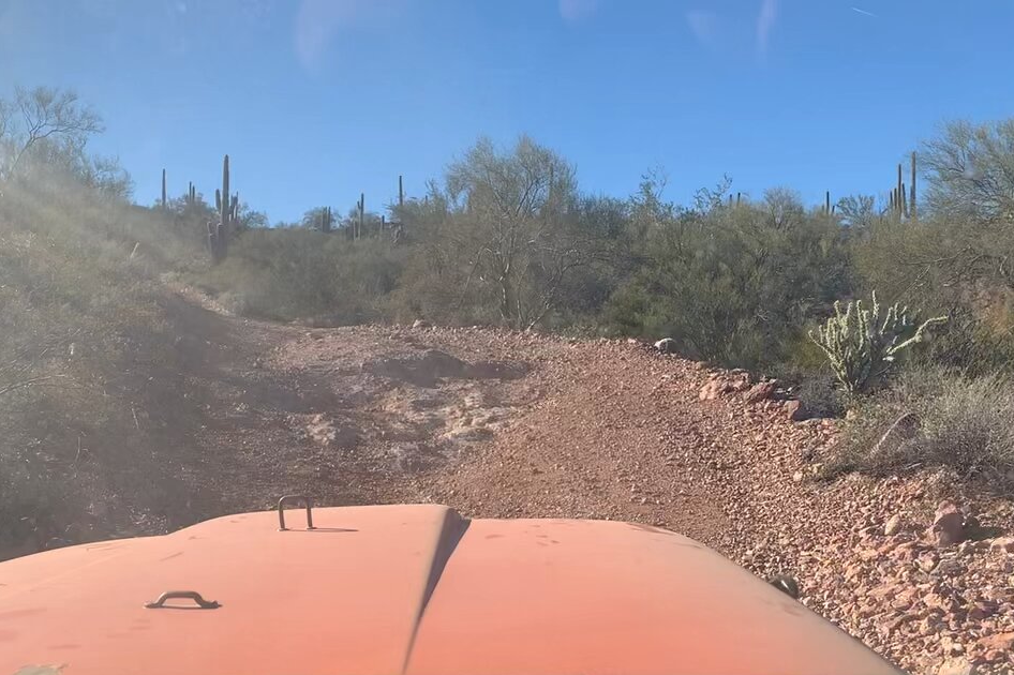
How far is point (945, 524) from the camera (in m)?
7.246
